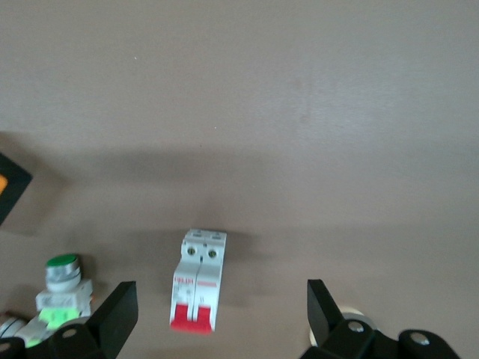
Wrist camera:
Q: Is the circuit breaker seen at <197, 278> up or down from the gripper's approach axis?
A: Down.
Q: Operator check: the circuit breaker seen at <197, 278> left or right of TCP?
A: Left.
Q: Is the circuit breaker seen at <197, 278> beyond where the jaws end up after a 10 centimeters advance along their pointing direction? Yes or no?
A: No.
